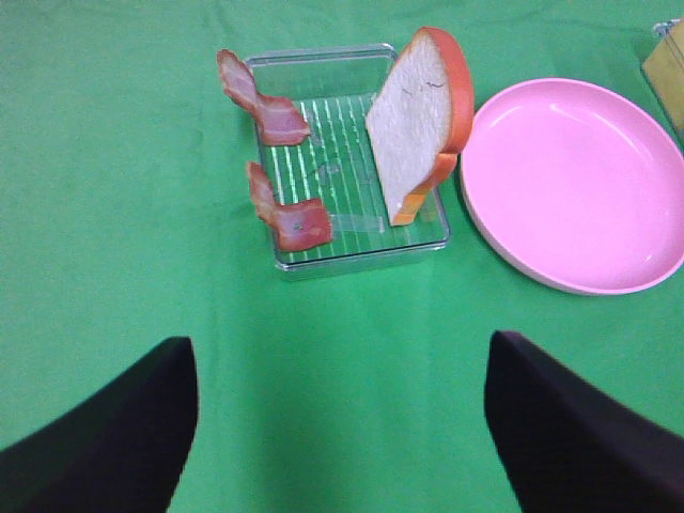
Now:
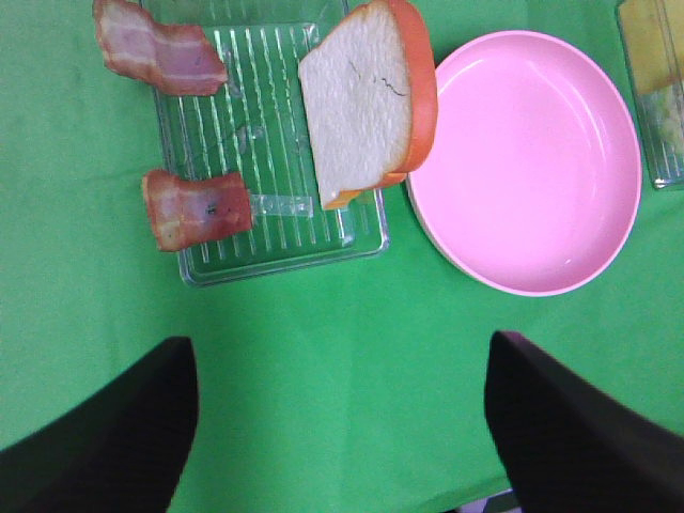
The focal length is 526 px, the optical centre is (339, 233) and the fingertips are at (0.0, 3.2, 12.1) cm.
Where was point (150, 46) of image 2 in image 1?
[254, 93]
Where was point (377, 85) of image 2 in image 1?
[424, 91]
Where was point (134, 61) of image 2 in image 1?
[243, 97]
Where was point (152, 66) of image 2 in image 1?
[255, 107]
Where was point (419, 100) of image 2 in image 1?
[456, 84]
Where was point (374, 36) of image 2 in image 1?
[418, 58]
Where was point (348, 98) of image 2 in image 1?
[404, 117]
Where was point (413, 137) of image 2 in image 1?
[454, 112]
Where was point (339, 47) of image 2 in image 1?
[394, 84]
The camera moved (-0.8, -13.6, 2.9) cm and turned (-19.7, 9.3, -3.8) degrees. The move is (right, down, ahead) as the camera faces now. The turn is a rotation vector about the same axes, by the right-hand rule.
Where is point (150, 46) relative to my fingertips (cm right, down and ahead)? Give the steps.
In image 1: (254, 93)
Lens distortion: small
With the camera's turn undone = (254, 93) rotated by (19.7, -9.3, 3.8) degrees = (157, -153)
Parallax in y = -153 - 46 = -199 px
Pixels from centre = -153 - 233 = -386 px
Depth = (focal length * move down - pixels from centre * move ahead) / parallax = (526 * (-13.6) - (-386) * 2.9) / (-199) = (-7153.6 - (-1119.4)) / (-199) = -6034.2 / (-199) = 30.3 cm
Right of the camera: about -10.8 cm
Down from the camera: about -10.6 cm
Offset = (right, down, depth) - fingertips = (-10.8, -10.6, 30.3) - (0.0, 3.2, 12.1) = (-10.8, -13.8, 18.2) cm
If I closed now, would that point be between the fingertips? no
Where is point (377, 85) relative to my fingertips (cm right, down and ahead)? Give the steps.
In image 1: (424, 91)
Lens distortion: small
With the camera's turn undone = (424, 91) rotated by (19.7, -9.3, 3.8) degrees = (361, -124)
Parallax in y = -124 - 85 = -209 px
Pixels from centre = -124 - 233 = -357 px
Depth = (focal length * move down - pixels from centre * move ahead) / parallax = (526 * (-13.6) - (-357) * 2.9) / (-209) = (-7153.6 - (-1035.3)) / (-209) = -6118.3 / (-209) = 29.3 cm
Right of the camera = (x - centre x) * depth / focal length = (377 - 339) * 29.3 / 526 = 2.1 cm
Down from the camera = (y - centre y) * depth / focal length = (85 - 233) * 29.3 / 526 = -8.2 cm
Offset = (right, down, depth) - fingertips = (2.1, -8.2, 29.3) - (0.0, 3.2, 12.1) = (2.1, -11.4, 17.2) cm
If I closed now, would that point be between the fingertips? no
